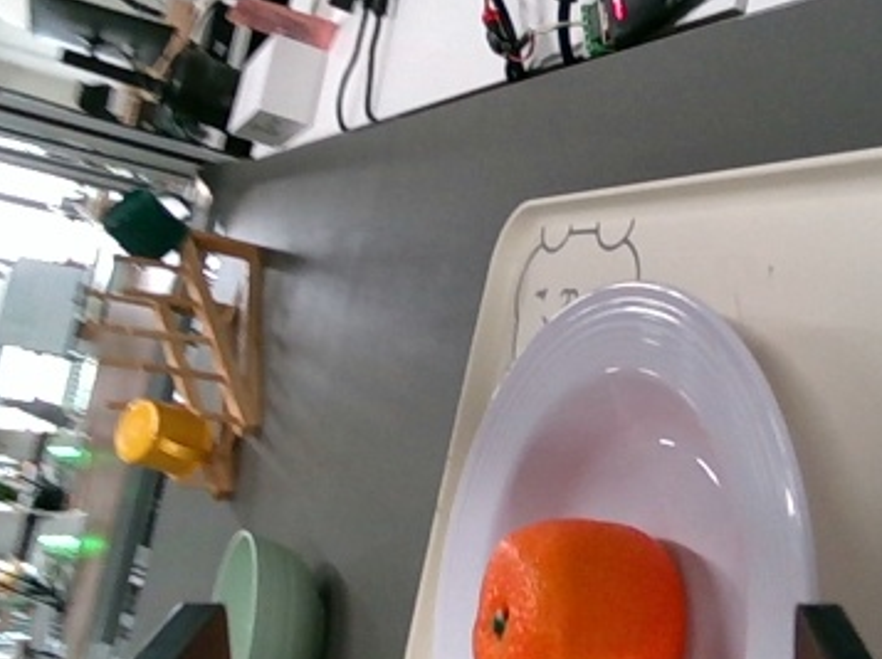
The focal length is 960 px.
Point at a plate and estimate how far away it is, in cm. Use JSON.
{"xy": [633, 418], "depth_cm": 37.3}
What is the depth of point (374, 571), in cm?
58.1
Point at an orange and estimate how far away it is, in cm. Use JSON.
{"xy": [579, 635], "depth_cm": 28.6}
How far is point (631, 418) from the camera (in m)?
0.38
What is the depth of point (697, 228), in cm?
36.4
